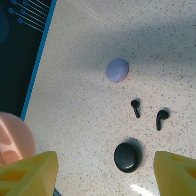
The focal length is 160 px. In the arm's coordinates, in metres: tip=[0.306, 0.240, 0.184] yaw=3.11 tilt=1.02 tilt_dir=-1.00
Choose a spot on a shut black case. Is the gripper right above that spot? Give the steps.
Shut black case: pixel (127, 157)
Spot straight below the gripper: (192, 154)
Offset right in the picture ≈ -0.093 m
Offset up in the picture ≈ -0.004 m
Picture right, in the arm's axes = (cos(yaw), sin(yaw)) = (cos(3.11), sin(3.11)) = (-1.000, 0.032)
Picture up, in the arm's axes = (-sin(yaw), cos(yaw)) = (-0.032, -1.000)
Move = offset right · picture right + offset up · picture up = -0.093 · (-1.000, 0.032) + (-0.004) · (-0.032, -1.000) = (0.093, 0.001) m
Goal = tip + move = (0.306, 0.240) + (0.093, 0.001) = (0.399, 0.241) m
Length of the move = √(0.093² + 0.001²) = 0.093 m
Lined up (within 0.02 m)? 0.093 ≥ 0.02, so no
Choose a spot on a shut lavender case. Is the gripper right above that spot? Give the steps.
Shut lavender case: pixel (117, 69)
Spot straight below the gripper: (192, 154)
Offset right in the picture ≈ -0.102 m
Offset up in the picture ≈ 0.157 m
Picture right, in the arm's axes = (cos(yaw), sin(yaw)) = (cos(3.11), sin(3.11)) = (-1.000, 0.032)
Picture up, in the arm's axes = (-sin(yaw), cos(yaw)) = (-0.032, -1.000)
Move = offset right · picture right + offset up · picture up = -0.102 · (-1.000, 0.032) + 0.157 · (-0.032, -1.000) = (0.097, -0.160) m
Goal = tip + move = (0.306, 0.240) + (0.097, -0.160) = (0.403, 0.080) m
Length of the move = √(0.097² + (-0.160)²) = 0.187 m
Lined up (within 0.02 m)? 0.187 ≥ 0.02, so no
